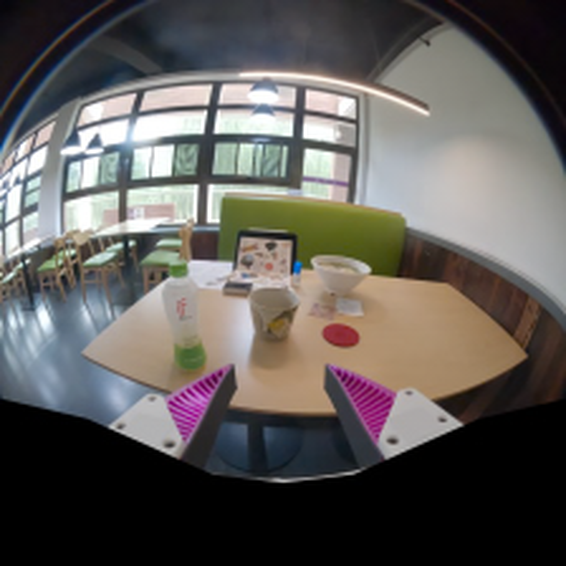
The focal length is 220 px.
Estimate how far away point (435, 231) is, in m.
1.438
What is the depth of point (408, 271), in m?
1.394
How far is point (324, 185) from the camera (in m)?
3.197
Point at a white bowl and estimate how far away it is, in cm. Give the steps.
Pixel: (337, 281)
Endpoints: (319, 275), (367, 275)
Apparent span = 367 - 319 = 48 px
Real span: about 15.2 cm
Distance = focal length * real span / apparent span = 220 * 15.2 / 48 = 69.7 cm
